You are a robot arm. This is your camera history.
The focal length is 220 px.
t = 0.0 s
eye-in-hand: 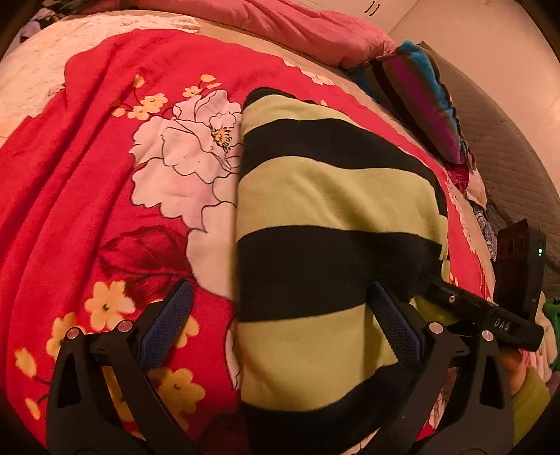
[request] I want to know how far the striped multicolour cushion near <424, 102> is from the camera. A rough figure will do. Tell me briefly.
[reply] About 49 cm.
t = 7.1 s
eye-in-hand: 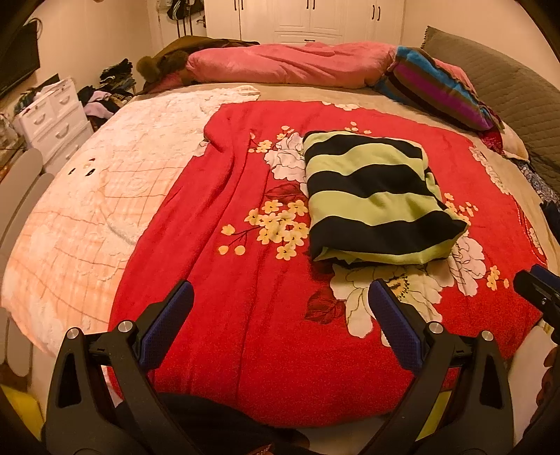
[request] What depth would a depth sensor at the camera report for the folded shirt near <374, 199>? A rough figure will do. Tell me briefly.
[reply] About 25 cm from the camera.
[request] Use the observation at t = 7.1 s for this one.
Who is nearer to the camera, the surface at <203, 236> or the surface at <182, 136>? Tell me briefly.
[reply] Pretty sure it's the surface at <203, 236>.
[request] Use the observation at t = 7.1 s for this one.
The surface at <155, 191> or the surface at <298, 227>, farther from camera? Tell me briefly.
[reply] The surface at <155, 191> sits farther back.
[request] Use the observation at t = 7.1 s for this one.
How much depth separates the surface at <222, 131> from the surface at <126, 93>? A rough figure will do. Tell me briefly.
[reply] The surface at <126, 93> is farther by 94 cm.
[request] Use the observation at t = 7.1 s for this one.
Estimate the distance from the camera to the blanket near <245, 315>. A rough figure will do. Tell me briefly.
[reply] Close to 21 cm.
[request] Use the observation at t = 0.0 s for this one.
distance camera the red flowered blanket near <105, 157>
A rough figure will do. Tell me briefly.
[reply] Roughly 11 cm.
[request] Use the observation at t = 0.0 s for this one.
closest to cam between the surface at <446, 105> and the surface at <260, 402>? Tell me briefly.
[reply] The surface at <260, 402>, it seems.
